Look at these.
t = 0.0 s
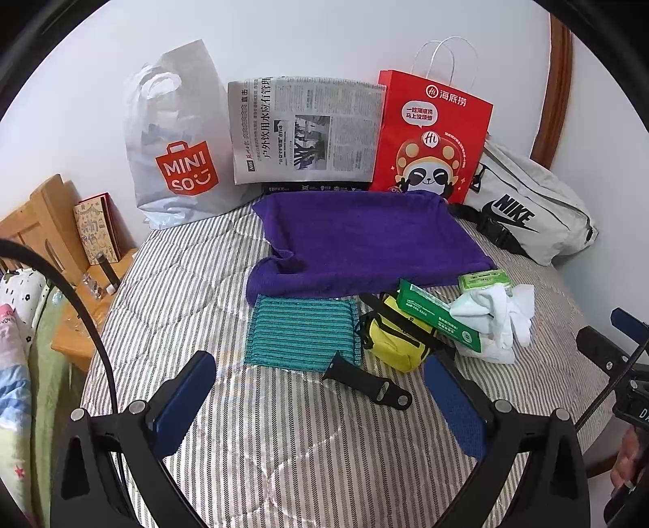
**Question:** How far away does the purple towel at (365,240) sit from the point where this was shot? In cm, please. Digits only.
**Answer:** 39.2

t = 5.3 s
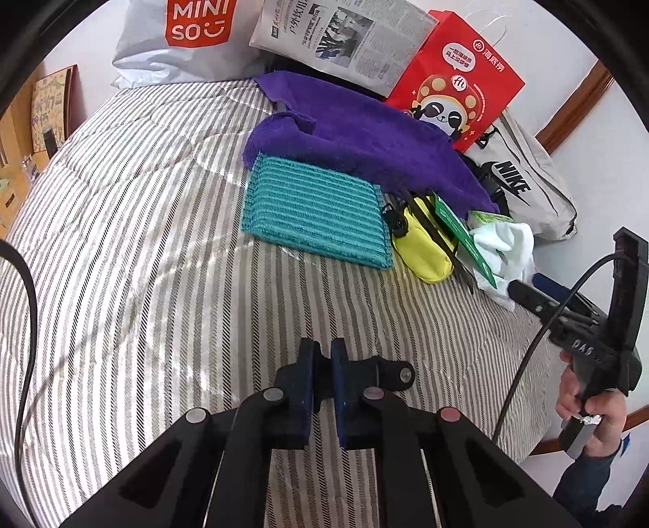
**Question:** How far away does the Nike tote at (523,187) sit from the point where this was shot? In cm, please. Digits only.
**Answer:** 38.5

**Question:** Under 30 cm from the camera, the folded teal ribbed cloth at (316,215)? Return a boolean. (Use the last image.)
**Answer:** True

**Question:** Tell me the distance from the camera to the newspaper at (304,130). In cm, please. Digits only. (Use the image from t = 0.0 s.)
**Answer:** 37.8

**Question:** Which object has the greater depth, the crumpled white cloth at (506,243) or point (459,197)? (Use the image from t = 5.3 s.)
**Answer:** point (459,197)

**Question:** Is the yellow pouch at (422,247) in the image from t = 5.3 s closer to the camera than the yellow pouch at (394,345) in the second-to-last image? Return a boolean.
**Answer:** True

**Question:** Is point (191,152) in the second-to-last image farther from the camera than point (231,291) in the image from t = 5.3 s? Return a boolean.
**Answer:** True

